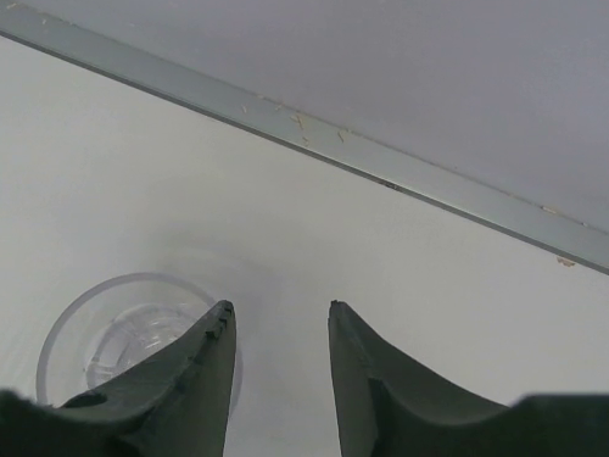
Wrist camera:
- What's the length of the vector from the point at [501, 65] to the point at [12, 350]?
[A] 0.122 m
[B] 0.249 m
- [B] 0.249 m
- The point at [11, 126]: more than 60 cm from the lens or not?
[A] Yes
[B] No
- [B] No
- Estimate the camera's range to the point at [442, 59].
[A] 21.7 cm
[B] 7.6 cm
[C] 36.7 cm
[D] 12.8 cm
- [A] 21.7 cm
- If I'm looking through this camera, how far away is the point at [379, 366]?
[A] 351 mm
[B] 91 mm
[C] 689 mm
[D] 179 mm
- [B] 91 mm
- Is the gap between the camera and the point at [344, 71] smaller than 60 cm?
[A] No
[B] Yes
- [B] Yes
